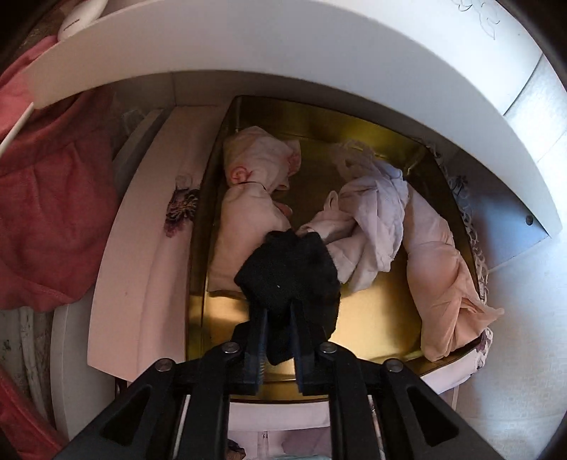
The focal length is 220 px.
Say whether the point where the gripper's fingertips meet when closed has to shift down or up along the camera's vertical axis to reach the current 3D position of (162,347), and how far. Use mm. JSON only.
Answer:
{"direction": "down", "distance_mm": 48}

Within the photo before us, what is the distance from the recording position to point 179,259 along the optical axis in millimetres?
162

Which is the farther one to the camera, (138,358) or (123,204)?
(123,204)

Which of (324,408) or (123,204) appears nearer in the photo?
(324,408)

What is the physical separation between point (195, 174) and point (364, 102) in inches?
9.89

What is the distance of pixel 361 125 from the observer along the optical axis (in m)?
0.231

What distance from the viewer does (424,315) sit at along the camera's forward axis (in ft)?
0.520

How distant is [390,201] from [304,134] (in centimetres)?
15.6

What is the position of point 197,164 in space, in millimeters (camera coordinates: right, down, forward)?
(-81, -77, 202)

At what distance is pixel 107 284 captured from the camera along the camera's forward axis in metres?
0.152

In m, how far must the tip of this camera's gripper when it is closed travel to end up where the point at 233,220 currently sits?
0.061

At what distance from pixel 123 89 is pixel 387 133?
0.404 meters

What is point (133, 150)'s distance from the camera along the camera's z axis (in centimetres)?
21.8

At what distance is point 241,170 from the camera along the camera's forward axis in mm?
165

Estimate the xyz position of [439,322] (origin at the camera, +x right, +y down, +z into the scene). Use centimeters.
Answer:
(14.2, 7.2, 14.2)

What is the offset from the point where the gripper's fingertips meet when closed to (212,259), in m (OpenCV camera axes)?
(-0.048, -0.020, 0.025)

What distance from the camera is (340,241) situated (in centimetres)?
14.8

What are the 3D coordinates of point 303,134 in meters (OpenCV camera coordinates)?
(0.033, -0.132, 0.250)

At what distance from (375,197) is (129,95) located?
38.1 centimetres

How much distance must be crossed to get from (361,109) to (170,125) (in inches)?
10.55

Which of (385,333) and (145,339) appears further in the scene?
(385,333)

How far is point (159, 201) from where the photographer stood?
18.9 cm

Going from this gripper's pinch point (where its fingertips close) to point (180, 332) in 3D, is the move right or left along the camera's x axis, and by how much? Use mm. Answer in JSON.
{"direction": "left", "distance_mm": 75}

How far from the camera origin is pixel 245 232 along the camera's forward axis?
0.148 m

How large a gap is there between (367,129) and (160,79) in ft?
0.997
